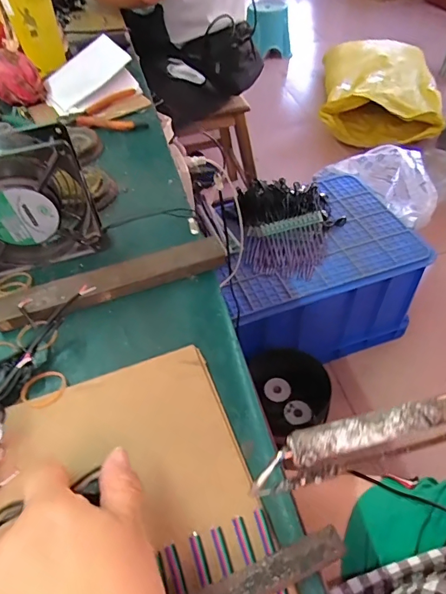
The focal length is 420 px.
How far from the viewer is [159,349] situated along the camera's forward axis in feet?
1.147

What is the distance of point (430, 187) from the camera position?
138.7cm

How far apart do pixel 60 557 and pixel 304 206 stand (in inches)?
40.17

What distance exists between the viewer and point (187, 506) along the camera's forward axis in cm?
26.5

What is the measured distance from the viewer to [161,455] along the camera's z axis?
0.943 feet

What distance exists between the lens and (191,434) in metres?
0.295

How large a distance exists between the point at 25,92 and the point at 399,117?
1.698m

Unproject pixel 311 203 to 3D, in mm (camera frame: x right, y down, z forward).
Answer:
(228, -240, 1092)

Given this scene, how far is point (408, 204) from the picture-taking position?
1.328 metres

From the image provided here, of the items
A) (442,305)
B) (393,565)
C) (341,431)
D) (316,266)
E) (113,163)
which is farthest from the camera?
(442,305)

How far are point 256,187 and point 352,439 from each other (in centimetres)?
98.9

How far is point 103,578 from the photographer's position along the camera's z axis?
0.166 meters

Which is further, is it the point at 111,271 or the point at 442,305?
the point at 442,305

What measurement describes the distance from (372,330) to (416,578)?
2.860 ft

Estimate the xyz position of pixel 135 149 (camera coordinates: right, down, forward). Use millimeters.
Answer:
(-115, -194, 557)

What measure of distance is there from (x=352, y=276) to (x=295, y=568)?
0.845 meters

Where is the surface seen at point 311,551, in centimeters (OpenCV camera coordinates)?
(4.7, 13.6, 22.6)

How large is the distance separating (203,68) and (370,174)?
0.659 m

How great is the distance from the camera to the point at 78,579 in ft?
0.540

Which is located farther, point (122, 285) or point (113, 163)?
point (113, 163)

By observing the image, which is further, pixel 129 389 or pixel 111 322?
pixel 111 322

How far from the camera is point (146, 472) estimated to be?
281mm

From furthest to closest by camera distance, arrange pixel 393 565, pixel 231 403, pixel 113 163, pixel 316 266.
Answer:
pixel 316 266
pixel 113 163
pixel 393 565
pixel 231 403
